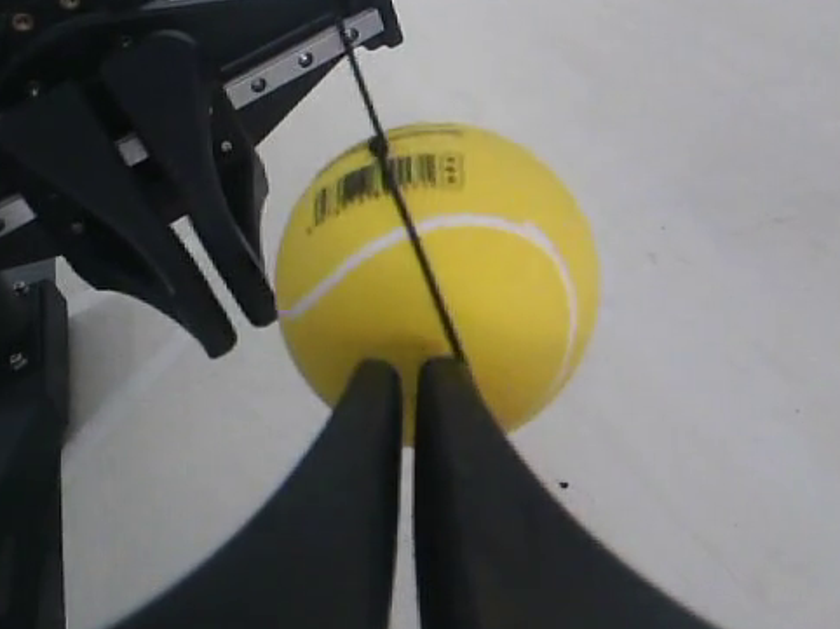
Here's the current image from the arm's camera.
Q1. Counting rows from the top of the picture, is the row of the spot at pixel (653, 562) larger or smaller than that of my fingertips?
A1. Larger

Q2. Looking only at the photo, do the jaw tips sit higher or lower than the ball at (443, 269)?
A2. Lower

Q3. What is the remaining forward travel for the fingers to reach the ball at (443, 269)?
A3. Around 9 mm

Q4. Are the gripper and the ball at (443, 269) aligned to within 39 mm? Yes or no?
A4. Yes

